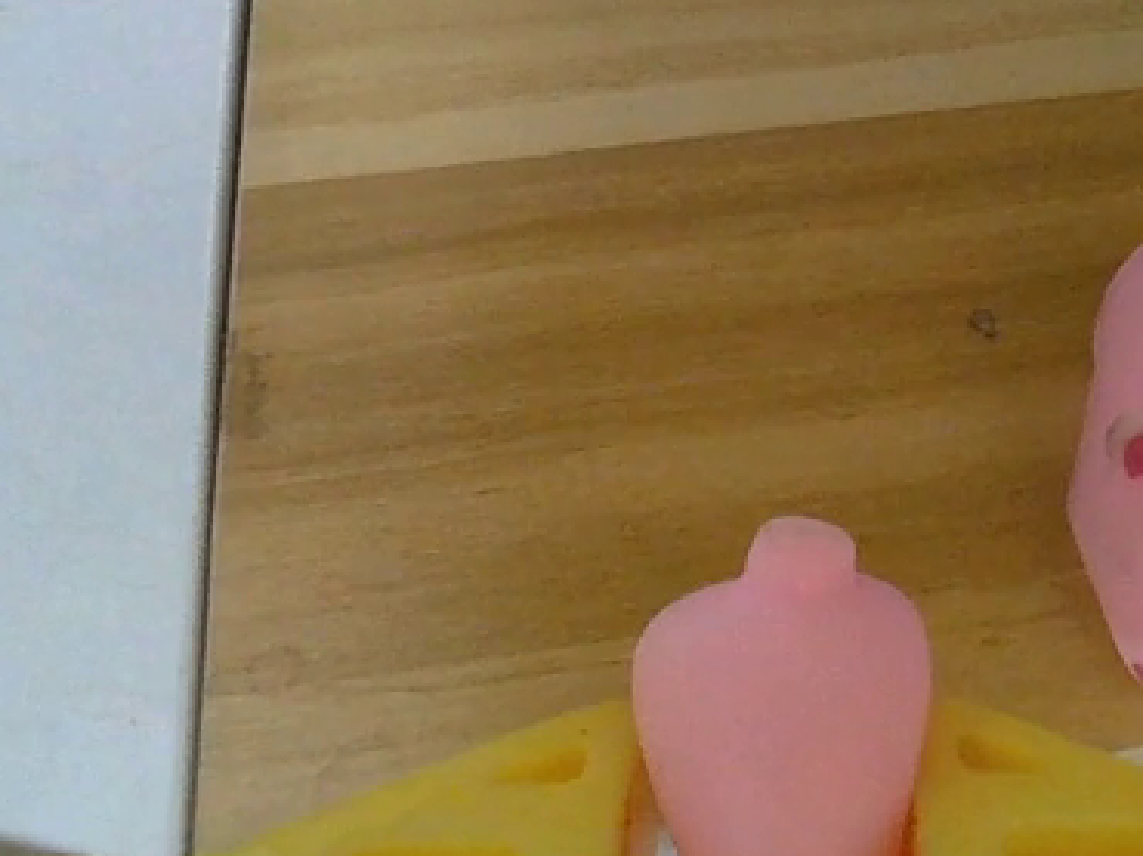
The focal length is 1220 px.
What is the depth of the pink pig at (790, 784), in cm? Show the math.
Actual size ~ 1.7 cm
Edge pixels: (651, 782), (917, 787)
Size in the image = sqrt((917 - 651)**2 + (787 - 782)**2) = 266 px
Distance from the camera = focal length * actual size / size in the image = 1220 * 1.7 / 266 = 7.8 cm
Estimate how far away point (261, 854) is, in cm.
6.8
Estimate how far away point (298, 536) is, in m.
0.123
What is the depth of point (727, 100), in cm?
15.3
